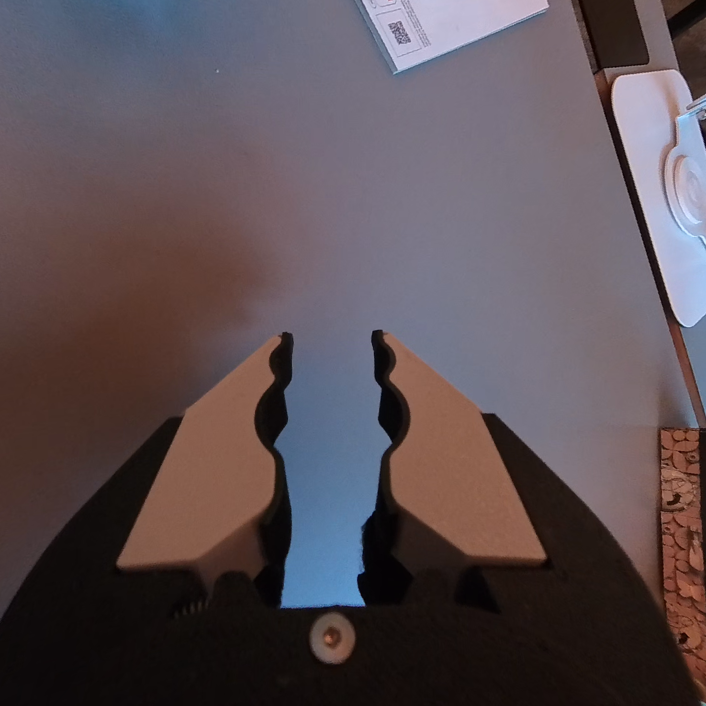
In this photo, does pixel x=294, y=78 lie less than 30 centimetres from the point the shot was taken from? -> Yes
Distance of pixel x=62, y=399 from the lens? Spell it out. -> Twelve centimetres
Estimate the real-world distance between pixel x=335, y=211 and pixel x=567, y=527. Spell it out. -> Sixteen centimetres
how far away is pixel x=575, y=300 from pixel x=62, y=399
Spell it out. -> Thirty centimetres
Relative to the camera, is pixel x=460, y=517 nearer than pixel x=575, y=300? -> Yes
